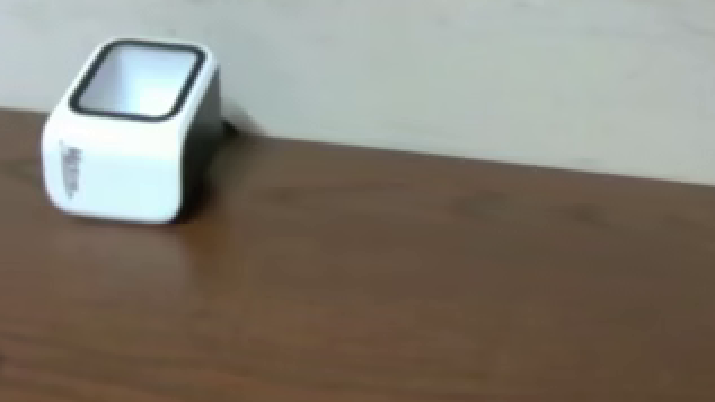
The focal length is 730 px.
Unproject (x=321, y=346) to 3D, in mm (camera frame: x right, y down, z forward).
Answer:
(-18, 76, 380)

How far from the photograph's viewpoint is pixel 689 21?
0.518 m

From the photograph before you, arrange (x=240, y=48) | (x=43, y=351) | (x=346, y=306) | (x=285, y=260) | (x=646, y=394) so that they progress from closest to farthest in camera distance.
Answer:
(x=646, y=394) → (x=43, y=351) → (x=346, y=306) → (x=285, y=260) → (x=240, y=48)

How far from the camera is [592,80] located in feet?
1.804

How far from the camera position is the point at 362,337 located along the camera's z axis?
38.6cm

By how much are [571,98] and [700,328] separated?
22.6 cm

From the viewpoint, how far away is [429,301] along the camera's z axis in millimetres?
416

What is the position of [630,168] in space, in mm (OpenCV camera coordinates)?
(221, -27, 573)

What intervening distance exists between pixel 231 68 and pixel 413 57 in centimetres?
14.3

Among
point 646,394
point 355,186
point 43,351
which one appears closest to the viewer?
point 646,394

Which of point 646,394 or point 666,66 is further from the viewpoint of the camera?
point 666,66

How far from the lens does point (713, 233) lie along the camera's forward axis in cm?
49.5

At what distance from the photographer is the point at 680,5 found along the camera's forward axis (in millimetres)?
515

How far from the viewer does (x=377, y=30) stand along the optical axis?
0.565m

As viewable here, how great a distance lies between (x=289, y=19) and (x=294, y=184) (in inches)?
4.95

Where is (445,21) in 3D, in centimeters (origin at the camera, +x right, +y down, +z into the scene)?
(6.7, -13.2, 55.2)

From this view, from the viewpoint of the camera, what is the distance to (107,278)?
0.433 m

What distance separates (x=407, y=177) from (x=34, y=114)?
1.036 feet

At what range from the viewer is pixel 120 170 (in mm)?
469

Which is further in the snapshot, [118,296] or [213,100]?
[213,100]

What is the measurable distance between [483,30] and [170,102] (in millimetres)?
229

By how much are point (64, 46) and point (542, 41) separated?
370 mm

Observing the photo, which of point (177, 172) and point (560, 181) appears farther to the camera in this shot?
point (560, 181)
